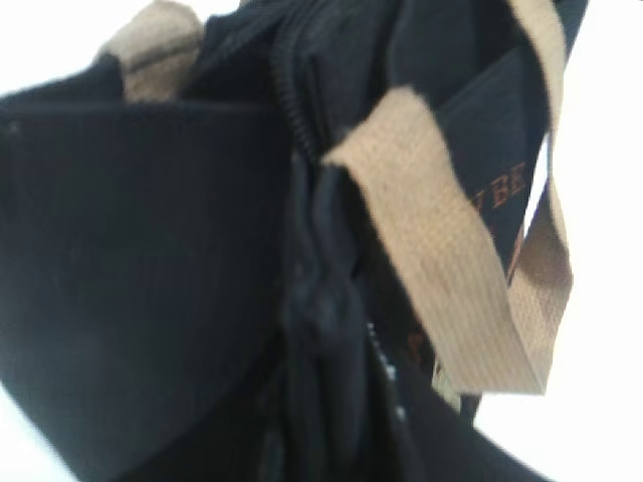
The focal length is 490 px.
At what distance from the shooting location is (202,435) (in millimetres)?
72

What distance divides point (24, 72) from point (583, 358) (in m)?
0.39

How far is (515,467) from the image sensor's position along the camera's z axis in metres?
0.07

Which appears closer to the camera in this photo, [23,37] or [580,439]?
[580,439]

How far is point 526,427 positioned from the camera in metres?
0.22

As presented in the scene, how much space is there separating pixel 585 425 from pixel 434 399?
17.3 centimetres

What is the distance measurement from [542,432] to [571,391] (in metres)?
0.03

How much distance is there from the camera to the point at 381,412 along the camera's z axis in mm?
85

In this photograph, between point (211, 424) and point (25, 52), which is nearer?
point (211, 424)

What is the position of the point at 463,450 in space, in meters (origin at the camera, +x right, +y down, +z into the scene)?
(0.019, 0.031, 0.069)

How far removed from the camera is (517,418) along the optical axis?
0.22 meters

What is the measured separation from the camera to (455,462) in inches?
2.60

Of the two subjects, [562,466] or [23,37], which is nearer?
[562,466]

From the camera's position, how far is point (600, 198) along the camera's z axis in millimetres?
290

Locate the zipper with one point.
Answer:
(291, 99)

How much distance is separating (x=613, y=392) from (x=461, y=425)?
18.9 cm

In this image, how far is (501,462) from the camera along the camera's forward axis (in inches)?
2.61

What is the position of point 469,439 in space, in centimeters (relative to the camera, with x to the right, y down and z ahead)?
(2.1, 3.1, 7.2)
